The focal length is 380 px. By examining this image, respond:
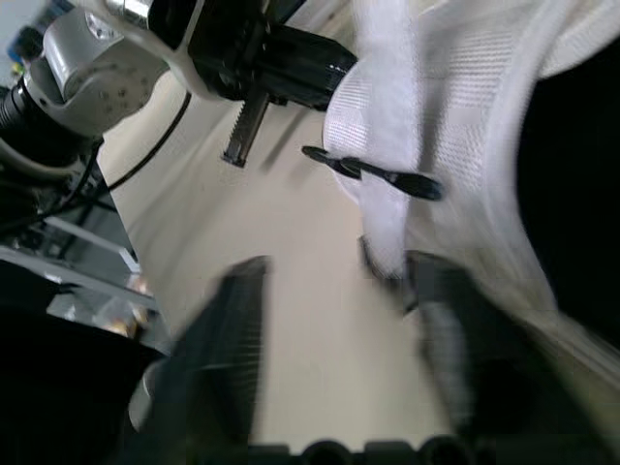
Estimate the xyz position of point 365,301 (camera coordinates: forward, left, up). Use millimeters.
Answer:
(153, -22, -28)

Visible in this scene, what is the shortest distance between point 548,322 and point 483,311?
44 mm

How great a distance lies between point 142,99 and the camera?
23.4 cm

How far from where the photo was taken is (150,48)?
0.166 m

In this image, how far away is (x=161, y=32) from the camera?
0.157 metres

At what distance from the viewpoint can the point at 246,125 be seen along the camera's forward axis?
205 millimetres

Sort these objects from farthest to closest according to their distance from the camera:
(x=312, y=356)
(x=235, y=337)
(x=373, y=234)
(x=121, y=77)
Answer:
(x=121, y=77), (x=312, y=356), (x=373, y=234), (x=235, y=337)

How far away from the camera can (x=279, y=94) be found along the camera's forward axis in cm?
18.6

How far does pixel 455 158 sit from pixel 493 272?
1.31 inches

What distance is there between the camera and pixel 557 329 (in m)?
0.105

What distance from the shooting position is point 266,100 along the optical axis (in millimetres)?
201

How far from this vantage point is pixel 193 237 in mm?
255

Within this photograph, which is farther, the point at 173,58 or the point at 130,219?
the point at 130,219

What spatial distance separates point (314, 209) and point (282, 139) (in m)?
0.070

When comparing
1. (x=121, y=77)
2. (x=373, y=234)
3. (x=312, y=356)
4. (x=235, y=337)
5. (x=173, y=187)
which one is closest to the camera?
(x=235, y=337)

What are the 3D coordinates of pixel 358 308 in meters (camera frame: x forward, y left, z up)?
(0.153, -0.019, -0.030)

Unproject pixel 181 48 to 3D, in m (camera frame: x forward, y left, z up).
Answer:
(0.168, 0.059, 0.084)

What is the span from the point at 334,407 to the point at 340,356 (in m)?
0.019

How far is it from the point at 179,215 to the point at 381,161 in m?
0.213

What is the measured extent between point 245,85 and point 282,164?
2.12 inches

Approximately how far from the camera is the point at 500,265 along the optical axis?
98 millimetres

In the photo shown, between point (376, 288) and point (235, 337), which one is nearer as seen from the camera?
point (235, 337)

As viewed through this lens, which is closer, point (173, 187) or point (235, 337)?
point (235, 337)
